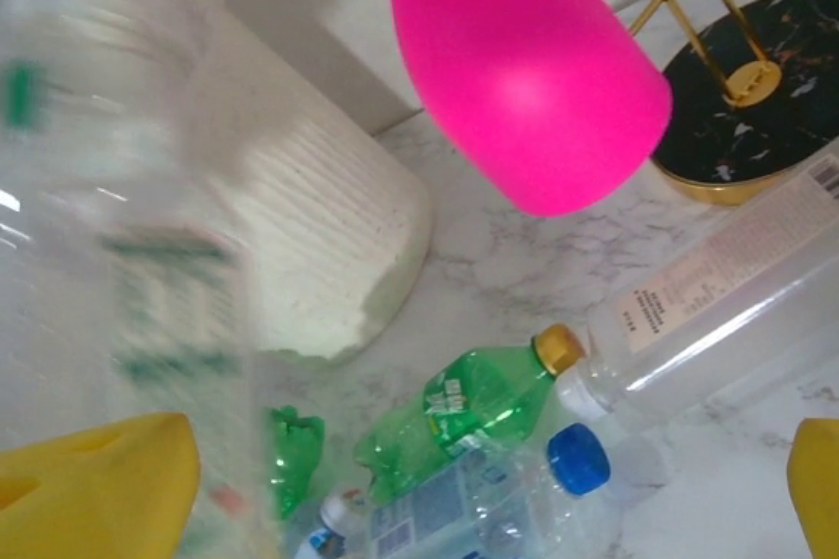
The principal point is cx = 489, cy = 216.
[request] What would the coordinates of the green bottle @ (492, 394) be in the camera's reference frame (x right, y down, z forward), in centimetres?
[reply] (0.2, 10.1, 34.1)
